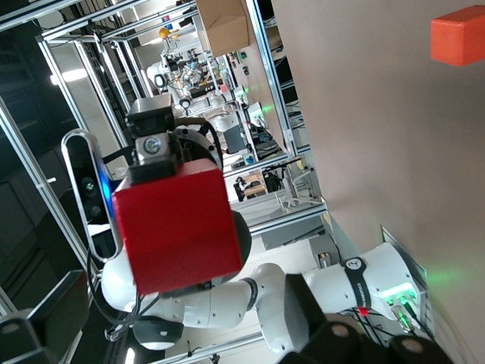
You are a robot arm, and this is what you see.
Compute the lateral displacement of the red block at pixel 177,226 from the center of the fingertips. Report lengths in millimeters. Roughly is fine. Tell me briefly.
4 millimeters left, roughly.

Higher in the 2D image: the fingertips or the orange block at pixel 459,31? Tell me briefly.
The orange block at pixel 459,31 is higher in the 2D image.

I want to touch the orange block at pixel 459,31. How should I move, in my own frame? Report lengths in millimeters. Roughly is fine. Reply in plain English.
To get to the orange block at pixel 459,31: 285 millimeters right, 175 millimeters up and 217 millimeters forward.

